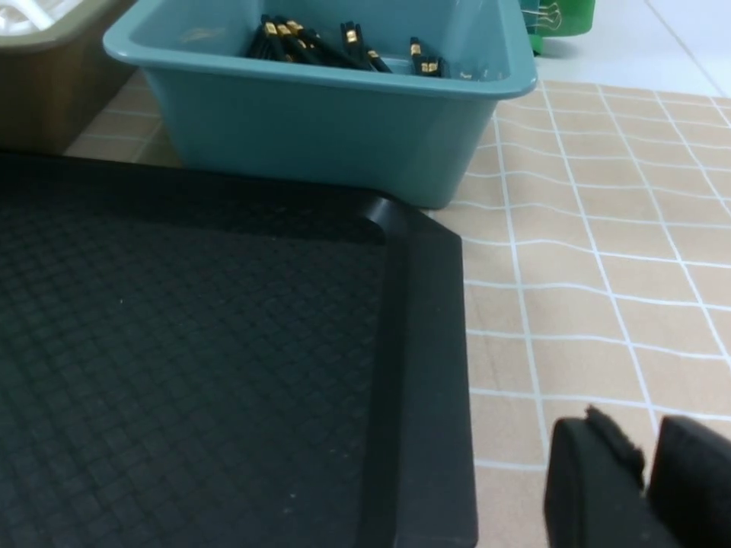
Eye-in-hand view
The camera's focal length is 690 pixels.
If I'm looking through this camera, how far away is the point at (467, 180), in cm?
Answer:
Approximately 45.8 centimeters.
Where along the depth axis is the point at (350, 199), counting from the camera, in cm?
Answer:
Approximately 40.7 centimeters.
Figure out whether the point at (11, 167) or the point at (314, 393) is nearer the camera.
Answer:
The point at (314, 393).
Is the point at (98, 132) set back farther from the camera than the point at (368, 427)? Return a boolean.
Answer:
True
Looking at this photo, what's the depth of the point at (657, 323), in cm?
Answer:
Approximately 36.0 centimeters.
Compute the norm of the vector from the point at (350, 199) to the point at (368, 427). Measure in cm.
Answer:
Approximately 16.2 centimeters.
